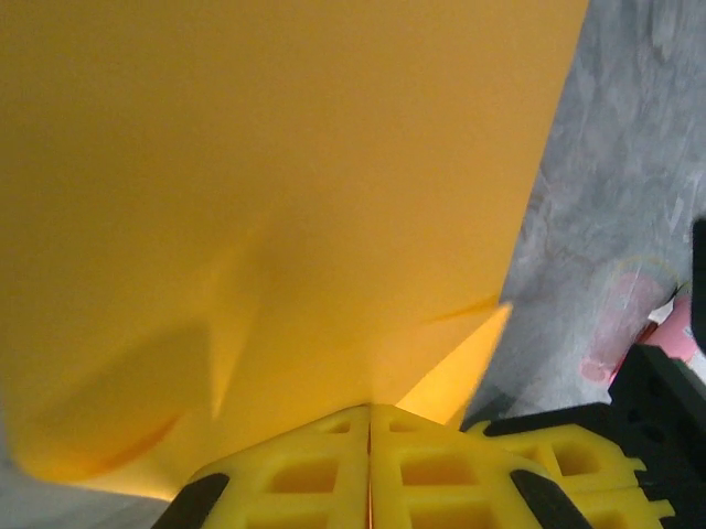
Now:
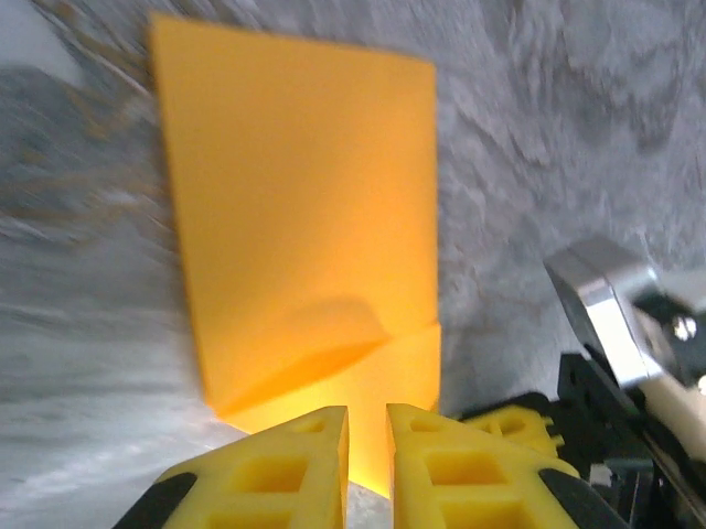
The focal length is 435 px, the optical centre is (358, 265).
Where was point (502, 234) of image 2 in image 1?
[593, 157]
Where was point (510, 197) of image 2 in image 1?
[617, 101]
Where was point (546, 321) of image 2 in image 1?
[594, 283]
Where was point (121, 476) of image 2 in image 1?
out of view
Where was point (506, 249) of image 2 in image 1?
[590, 182]
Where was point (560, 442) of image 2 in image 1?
[663, 503]
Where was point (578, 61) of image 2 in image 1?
out of view
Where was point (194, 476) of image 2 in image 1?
on the gripper
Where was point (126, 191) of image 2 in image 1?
out of view
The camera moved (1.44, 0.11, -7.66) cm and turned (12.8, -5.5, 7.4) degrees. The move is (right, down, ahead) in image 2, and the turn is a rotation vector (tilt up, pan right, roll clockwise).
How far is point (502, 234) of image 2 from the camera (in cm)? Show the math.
In image 1: (593, 157)
Lens distortion: small
With the camera's turn undone = (593, 157) rotated by (-12.8, 5.5, -7.4) degrees = (629, 221)
Parallax in x = 629 − 502 = 127 px
Pixels from centre = 629 − 358 = 271 px
Depth = (focal length × move right − pixels from centre × move ahead) ÷ parallax = (435 × 1.44 − 271 × (-7.66)) ÷ 127 = (626.4 − (-2075.86)) ÷ 127 = 2702.26 ÷ 127 = 21.3 cm
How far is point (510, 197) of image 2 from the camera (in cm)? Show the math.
In image 1: (617, 101)
Lens distortion: small
With the camera's turn undone = (617, 101) rotated by (-12.8, 5.5, -7.4) degrees = (640, 165)
Parallax in x = 640 − 510 = 130 px
Pixels from centre = 640 − 358 = 282 px
Depth = (focal length × move right − pixels from centre × move ahead) ÷ parallax = (435 × 1.44 − 282 × (-7.66)) ÷ 130 = (626.4 − (-2160.12)) ÷ 130 = 2786.52 ÷ 130 = 21.4 cm
